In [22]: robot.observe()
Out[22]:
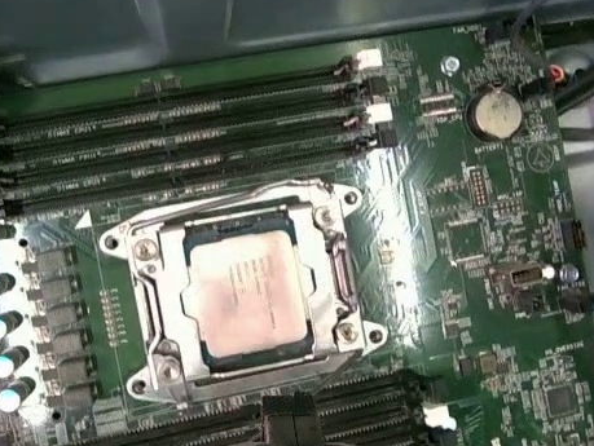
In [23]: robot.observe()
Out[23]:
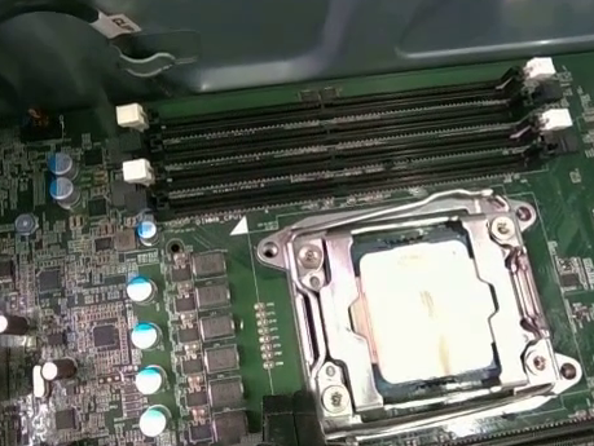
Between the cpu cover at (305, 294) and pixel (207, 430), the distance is 5 centimetres.
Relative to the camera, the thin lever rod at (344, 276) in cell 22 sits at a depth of 20 centimetres.
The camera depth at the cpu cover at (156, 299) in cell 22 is 19 centimetres.
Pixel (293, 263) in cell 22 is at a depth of 20 centimetres.
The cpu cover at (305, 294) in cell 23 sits 17 centimetres from the camera.
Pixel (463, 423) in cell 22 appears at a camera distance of 22 centimetres.
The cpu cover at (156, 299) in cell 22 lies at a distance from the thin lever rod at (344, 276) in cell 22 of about 7 centimetres.
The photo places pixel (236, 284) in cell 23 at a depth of 17 centimetres.
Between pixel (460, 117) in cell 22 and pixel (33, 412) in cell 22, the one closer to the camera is pixel (33, 412) in cell 22.
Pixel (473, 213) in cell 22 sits 22 centimetres from the camera.
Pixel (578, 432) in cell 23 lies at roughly 17 centimetres from the camera.
